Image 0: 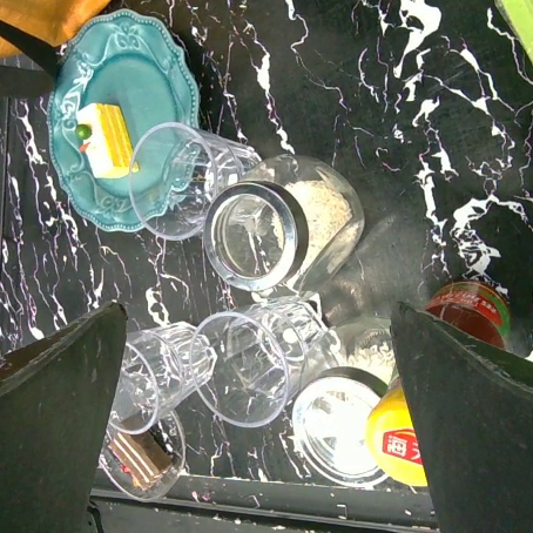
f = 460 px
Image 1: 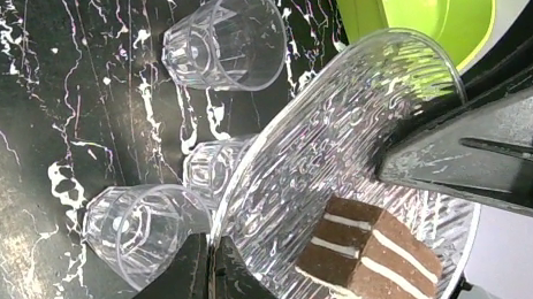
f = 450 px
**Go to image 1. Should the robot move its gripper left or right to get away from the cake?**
Left.

